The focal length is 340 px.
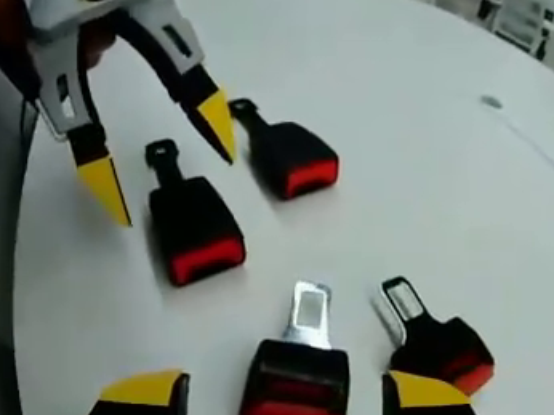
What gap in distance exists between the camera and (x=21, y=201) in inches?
9.80

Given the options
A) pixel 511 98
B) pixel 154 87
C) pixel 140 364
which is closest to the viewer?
pixel 140 364

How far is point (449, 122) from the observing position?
0.38 m

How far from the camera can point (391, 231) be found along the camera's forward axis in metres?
0.25

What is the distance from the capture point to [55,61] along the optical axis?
0.503 ft

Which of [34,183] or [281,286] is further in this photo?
[34,183]

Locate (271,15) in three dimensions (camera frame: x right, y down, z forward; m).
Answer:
(-0.010, -0.417, 0.654)

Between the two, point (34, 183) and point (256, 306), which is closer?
point (256, 306)

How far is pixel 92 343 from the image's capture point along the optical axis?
0.570ft

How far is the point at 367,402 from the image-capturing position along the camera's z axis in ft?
0.53

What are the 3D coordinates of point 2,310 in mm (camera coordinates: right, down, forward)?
(-210, 79, 189)

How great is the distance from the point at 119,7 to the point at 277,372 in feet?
0.72

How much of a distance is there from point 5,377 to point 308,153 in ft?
0.92

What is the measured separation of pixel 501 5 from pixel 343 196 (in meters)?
3.57

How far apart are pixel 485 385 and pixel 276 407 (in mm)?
138

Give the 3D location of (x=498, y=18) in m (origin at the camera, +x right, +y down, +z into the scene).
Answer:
(2.166, -1.836, 2.402)

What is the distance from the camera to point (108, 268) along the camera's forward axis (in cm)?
21.2

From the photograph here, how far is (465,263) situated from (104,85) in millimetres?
465

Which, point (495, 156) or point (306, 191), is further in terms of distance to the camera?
point (495, 156)

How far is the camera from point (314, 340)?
0.18 m

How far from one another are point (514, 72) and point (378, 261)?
0.67m

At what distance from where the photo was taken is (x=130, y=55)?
0.48 m

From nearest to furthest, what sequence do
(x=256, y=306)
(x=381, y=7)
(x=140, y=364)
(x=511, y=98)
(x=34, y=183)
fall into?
(x=140, y=364), (x=256, y=306), (x=34, y=183), (x=511, y=98), (x=381, y=7)
